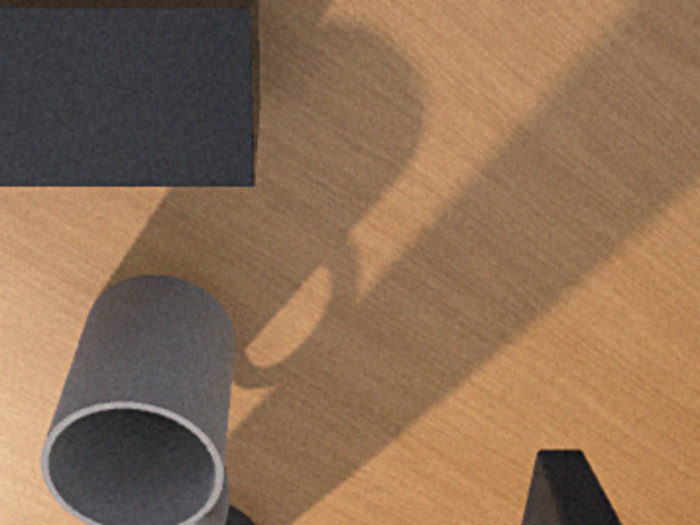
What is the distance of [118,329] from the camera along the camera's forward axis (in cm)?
37.1

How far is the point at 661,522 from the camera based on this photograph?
51.1cm

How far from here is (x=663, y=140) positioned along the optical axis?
393mm

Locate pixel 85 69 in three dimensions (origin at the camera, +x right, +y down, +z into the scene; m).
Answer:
(-0.084, -0.060, 0.280)

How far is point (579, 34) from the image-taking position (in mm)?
369

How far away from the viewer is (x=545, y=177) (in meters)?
0.398

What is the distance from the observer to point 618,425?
18.59 inches

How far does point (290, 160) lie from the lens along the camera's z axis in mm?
387

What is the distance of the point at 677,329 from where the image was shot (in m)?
0.443
